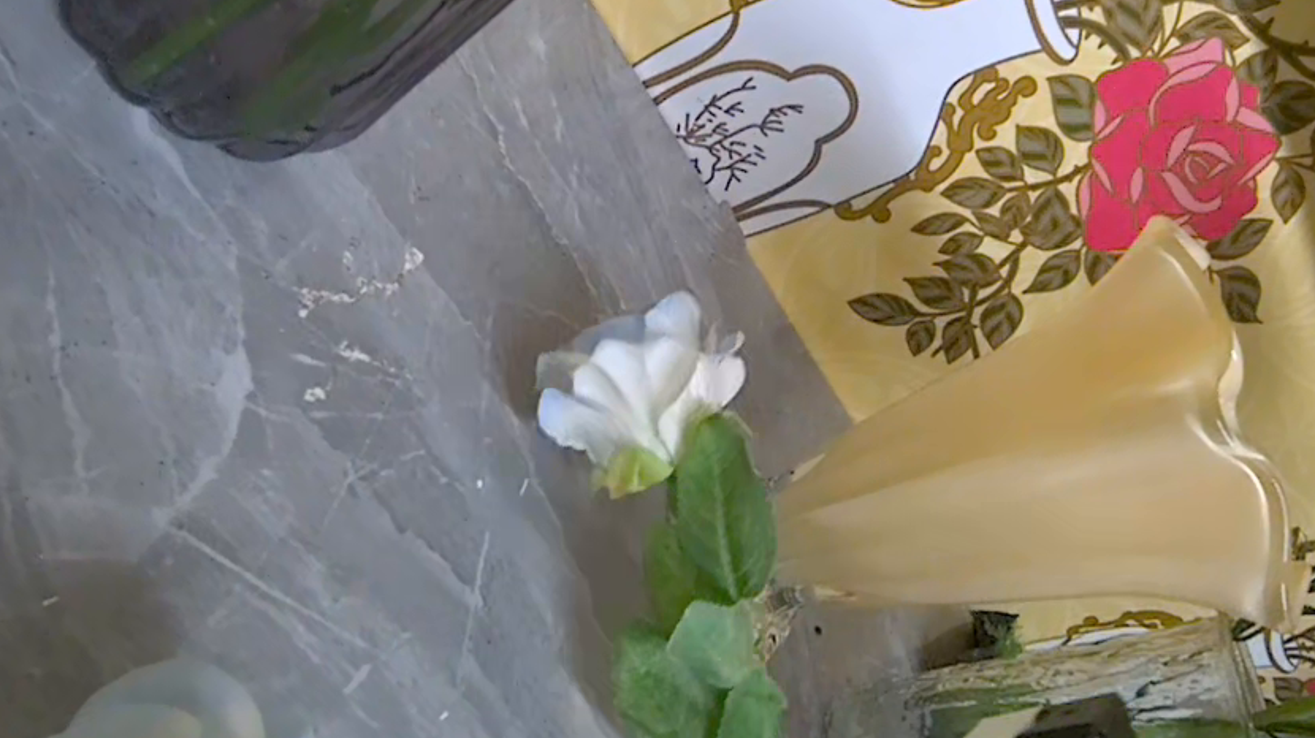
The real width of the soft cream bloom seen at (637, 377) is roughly 7 centimeters.
